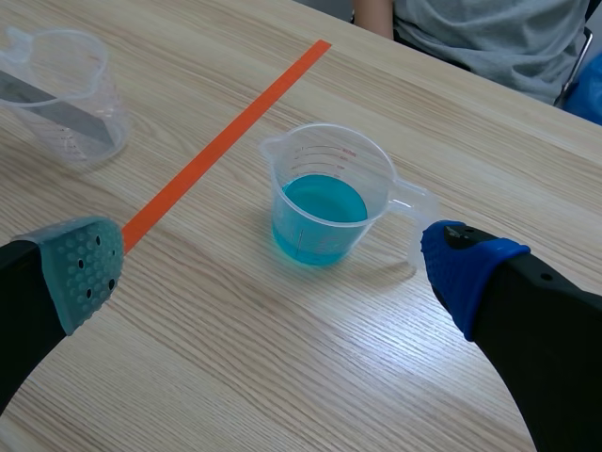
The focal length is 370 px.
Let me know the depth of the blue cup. ~31.8 cm.
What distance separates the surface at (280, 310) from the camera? ~29.4 cm.
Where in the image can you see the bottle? I don't see the bottle anywhere in the frame.
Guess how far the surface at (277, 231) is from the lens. ~29.7 cm.
